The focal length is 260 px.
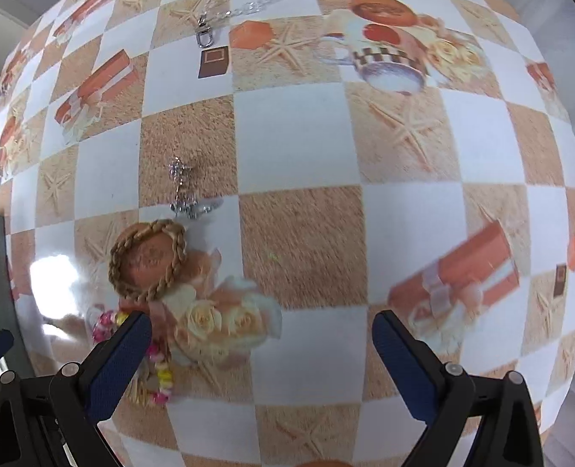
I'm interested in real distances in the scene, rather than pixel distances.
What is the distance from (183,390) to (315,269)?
0.12 m

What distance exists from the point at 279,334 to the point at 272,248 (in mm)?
49

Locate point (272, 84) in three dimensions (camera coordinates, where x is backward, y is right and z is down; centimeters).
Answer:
(-14.2, -0.7, -9.1)

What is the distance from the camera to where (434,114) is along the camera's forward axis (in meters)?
0.14

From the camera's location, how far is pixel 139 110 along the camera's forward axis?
14.9 centimetres

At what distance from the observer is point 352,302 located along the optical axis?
5.42 inches

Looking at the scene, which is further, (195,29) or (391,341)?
(195,29)

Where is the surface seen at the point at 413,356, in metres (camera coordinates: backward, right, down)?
(-0.075, 0.044, 0.041)

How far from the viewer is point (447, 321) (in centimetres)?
13.3

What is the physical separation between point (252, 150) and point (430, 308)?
13.8 cm

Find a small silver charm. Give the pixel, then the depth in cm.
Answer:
(183,195), 14.5 cm

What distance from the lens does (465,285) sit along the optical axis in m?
0.13

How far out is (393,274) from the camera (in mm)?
136

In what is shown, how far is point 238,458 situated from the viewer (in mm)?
140

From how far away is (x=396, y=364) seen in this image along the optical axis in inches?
3.36

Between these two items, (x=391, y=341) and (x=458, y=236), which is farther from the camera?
(x=458, y=236)

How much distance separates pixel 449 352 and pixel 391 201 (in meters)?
0.10

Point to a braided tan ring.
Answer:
(149,261)
